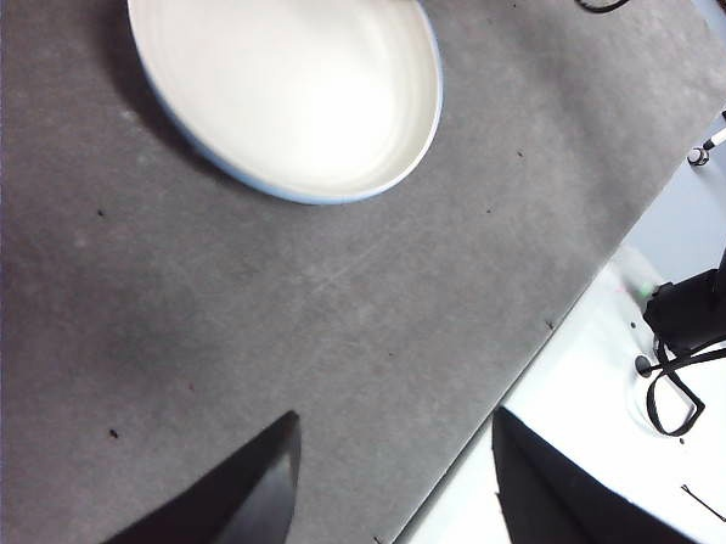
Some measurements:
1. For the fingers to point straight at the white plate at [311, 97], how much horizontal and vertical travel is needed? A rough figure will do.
6 centimetres to the left, 6 centimetres up
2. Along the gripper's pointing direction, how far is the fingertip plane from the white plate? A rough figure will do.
32 centimetres
